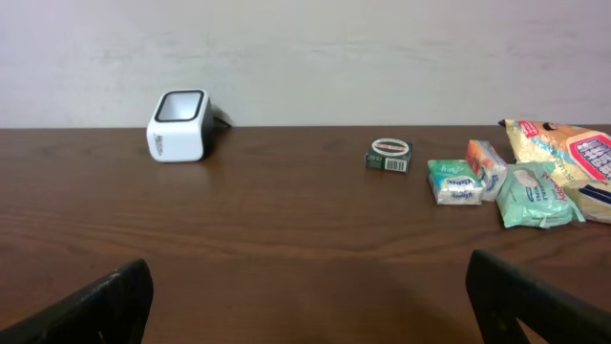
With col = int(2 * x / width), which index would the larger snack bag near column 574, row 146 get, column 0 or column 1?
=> column 1
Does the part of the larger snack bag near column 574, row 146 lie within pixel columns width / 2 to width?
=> yes
